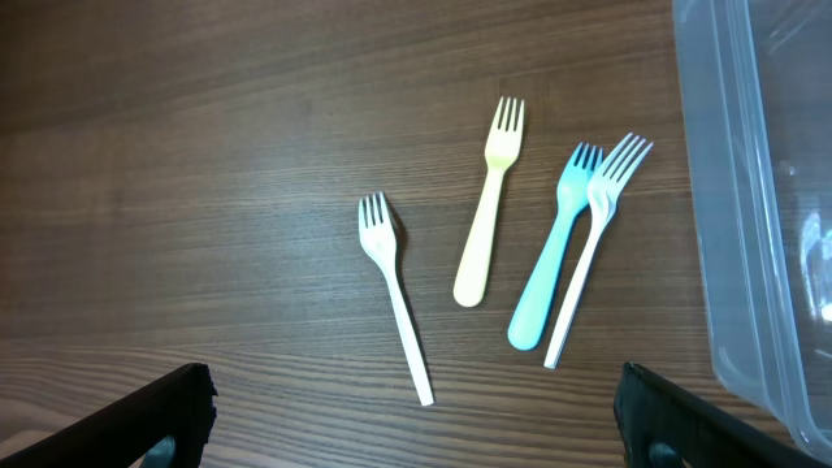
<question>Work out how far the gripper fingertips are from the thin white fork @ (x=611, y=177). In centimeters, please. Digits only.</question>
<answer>25.6</answer>
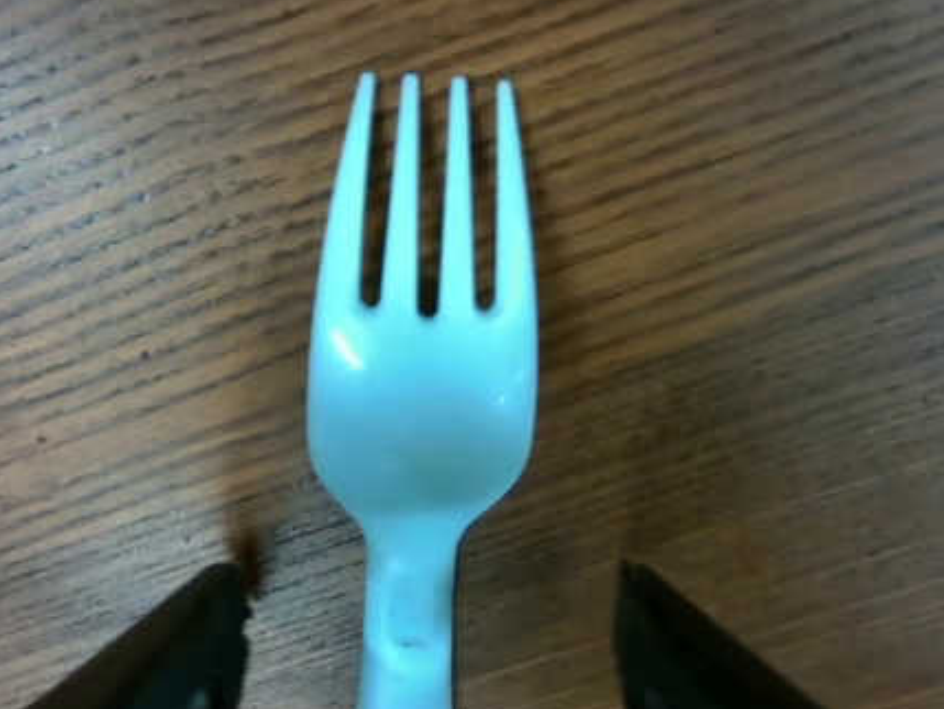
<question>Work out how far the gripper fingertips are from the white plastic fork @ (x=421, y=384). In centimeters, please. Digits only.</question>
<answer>3.4</answer>
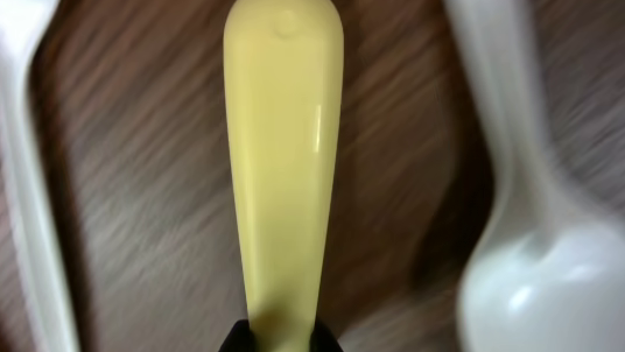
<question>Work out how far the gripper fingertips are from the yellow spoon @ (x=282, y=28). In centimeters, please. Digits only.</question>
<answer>7.1</answer>
